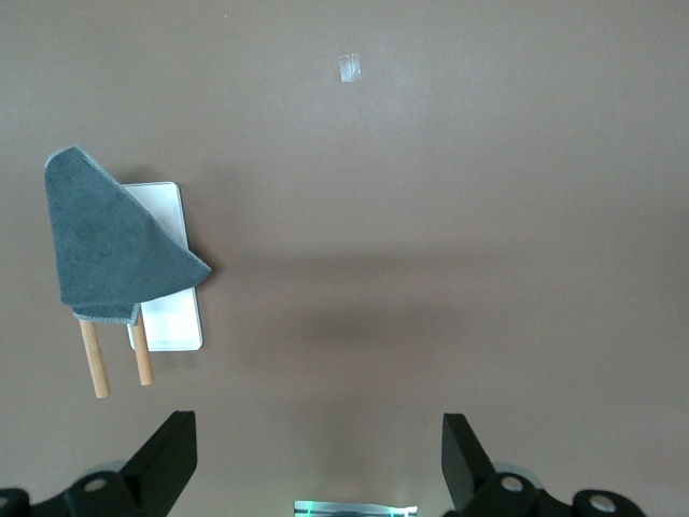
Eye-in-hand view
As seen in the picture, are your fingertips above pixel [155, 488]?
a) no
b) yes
b
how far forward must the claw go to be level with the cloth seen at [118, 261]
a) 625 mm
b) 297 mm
b
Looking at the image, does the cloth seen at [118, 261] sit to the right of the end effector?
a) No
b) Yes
a
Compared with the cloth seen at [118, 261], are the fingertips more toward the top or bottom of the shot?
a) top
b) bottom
b
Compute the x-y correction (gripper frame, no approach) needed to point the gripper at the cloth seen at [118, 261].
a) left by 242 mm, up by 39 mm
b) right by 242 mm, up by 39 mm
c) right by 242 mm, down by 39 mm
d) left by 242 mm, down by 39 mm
a
